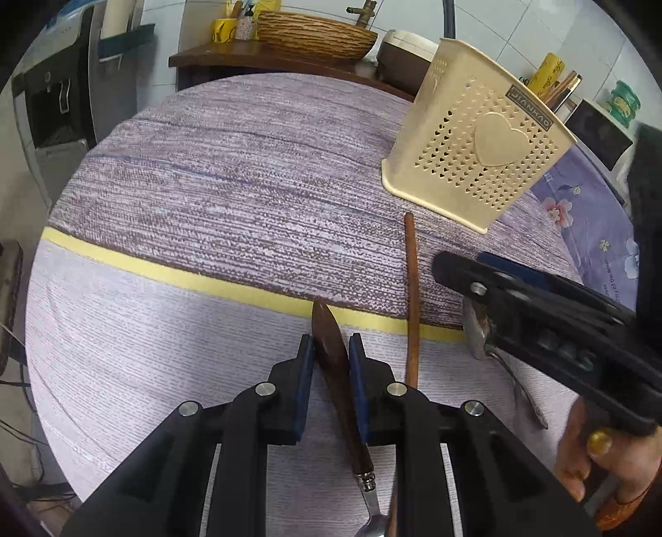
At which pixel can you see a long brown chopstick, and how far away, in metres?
(411, 298), 0.164 metres

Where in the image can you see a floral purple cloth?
(587,215)

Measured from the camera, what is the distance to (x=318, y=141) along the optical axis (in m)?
0.236

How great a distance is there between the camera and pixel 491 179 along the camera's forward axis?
18.5 centimetres

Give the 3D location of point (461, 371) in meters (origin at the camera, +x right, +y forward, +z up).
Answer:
(0.087, 0.147, -0.063)

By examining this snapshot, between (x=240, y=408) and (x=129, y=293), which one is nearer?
(x=240, y=408)

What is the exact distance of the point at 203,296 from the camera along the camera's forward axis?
125 millimetres

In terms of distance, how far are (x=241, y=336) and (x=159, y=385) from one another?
0.051 metres

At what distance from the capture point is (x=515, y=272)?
4.98 inches

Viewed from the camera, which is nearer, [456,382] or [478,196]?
[456,382]

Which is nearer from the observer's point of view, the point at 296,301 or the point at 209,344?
the point at 209,344

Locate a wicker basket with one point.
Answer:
(314, 35)

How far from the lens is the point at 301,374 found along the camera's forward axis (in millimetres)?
88

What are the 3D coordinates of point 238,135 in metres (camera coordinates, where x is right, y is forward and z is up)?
(-0.091, 0.207, 0.138)

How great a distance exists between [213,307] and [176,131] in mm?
199

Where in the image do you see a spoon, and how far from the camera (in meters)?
(337, 371), 0.112 meters

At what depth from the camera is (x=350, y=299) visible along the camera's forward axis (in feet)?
0.496

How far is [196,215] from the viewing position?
0.487ft

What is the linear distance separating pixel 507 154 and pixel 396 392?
207 millimetres

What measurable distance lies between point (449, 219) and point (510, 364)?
15.0 centimetres

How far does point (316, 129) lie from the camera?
25.1 centimetres
